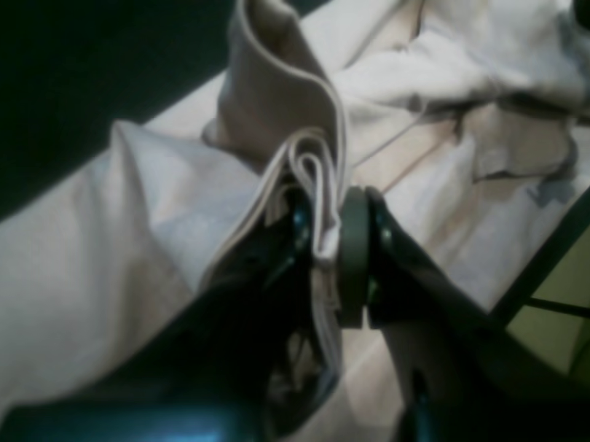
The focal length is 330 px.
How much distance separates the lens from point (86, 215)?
0.150 m

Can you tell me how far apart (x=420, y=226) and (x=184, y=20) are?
151 mm

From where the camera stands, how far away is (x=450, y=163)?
0.172 metres

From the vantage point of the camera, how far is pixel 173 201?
5.72 inches

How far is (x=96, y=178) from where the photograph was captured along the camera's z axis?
0.152 m

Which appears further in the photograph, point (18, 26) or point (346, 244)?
point (18, 26)

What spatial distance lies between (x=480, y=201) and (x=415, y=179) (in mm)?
46

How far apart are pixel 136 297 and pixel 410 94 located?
0.506ft

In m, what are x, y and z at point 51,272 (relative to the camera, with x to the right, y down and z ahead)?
(-0.098, 0.021, 0.148)

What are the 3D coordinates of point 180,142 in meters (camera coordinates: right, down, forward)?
(-0.050, -0.035, 0.157)

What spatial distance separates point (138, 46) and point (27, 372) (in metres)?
0.143

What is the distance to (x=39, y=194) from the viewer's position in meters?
0.150

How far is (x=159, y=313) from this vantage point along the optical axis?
0.152 m

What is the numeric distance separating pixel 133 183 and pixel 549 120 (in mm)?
224

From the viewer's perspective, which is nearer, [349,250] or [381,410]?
[349,250]

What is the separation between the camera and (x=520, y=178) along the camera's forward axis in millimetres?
185

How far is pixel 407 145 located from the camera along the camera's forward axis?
0.172 m

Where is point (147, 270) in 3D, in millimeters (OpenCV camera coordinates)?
(-61, 21, 150)

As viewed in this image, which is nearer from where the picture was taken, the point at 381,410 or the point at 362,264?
the point at 362,264

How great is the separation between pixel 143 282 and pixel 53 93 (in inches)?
3.47

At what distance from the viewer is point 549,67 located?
167 mm
